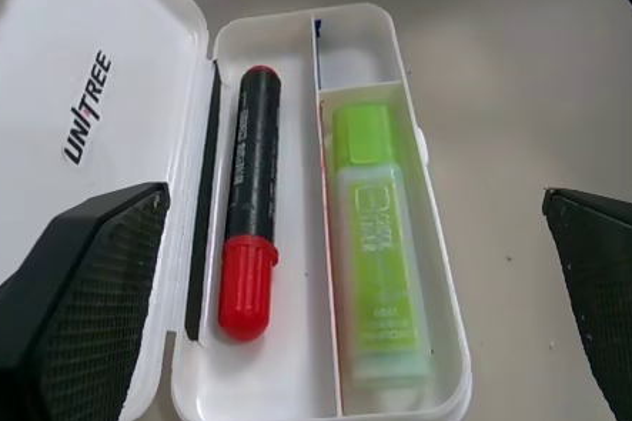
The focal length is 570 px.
[request] Is a rightward sweep from the image centre the one that risks meeting the lid?
[reply] no
[request] Looking from the camera, where would a wedge on the green marker seen at [385, 334] stop it from drifting sideways into the lid, left or right?
[reply] left
[request] If the image is covered over from the bottom upward, is the lid hidden before the green marker seen at [385, 334]?
[reply] no
[request] With y measured downward from the top of the image, whose center has the higher y number, the lid or the red marker seen at [250, 253]?
[reply] the red marker
[request] On a slide of this picture viewed from its printed side, which way from the green marker seen at [385, 334] is the red marker seen at [250, 253], left or right?
[reply] left
